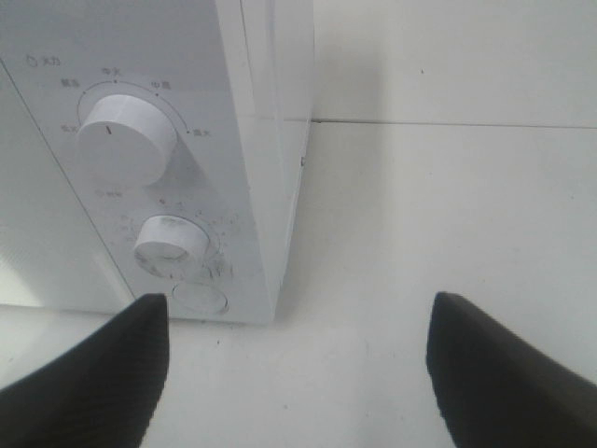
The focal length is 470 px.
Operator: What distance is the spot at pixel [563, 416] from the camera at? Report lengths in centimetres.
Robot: 6.8 cm
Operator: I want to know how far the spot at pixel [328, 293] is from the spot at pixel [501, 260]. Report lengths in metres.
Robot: 0.140 m
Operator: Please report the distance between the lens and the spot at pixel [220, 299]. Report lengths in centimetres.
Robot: 30.2 cm
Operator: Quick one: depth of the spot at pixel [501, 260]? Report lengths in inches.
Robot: 14.6 in
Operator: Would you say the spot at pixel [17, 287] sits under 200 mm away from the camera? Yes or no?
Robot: no
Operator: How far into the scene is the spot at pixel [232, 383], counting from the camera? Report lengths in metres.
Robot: 0.314 m
